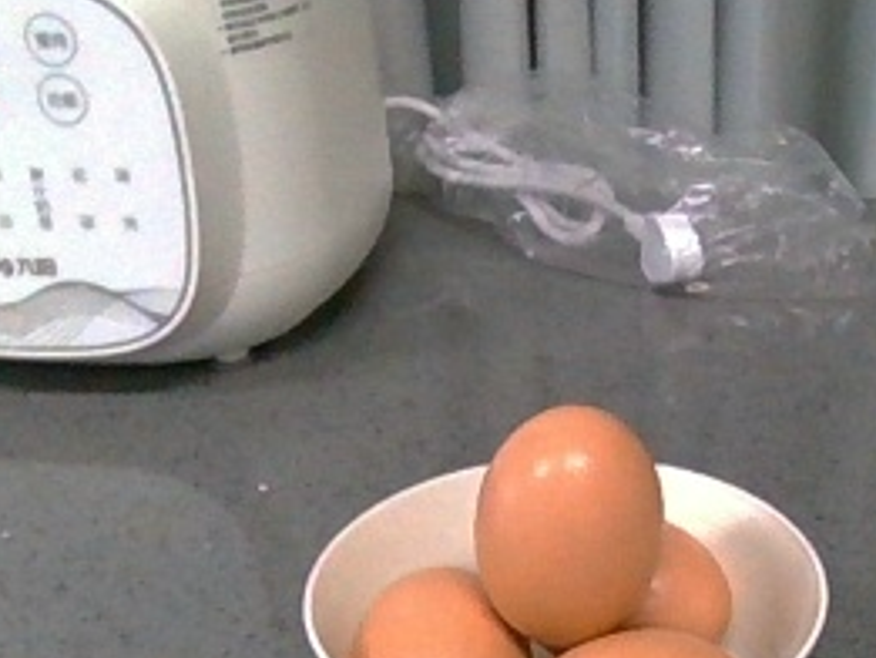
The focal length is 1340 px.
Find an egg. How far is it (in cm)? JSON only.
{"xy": [568, 511], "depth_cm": 28.6}
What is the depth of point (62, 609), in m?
0.39
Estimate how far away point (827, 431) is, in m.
0.48
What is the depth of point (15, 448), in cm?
47.8
